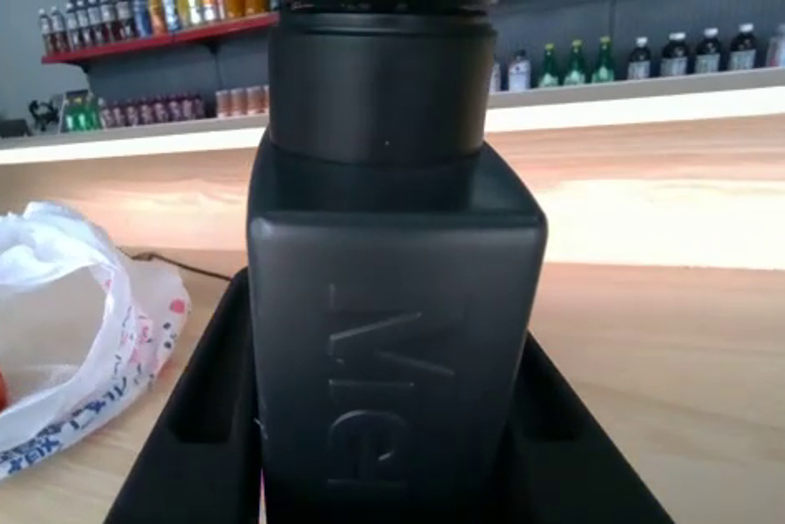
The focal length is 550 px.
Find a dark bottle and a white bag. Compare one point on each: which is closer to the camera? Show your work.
Dark bottle: at (396, 222), depth ≈ 6.2 cm
White bag: at (78, 310), depth ≈ 49.3 cm
Comparison: 6.2 < 49.3
Closer: dark bottle
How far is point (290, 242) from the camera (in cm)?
6.2
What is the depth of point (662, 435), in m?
0.344
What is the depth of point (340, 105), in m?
0.069
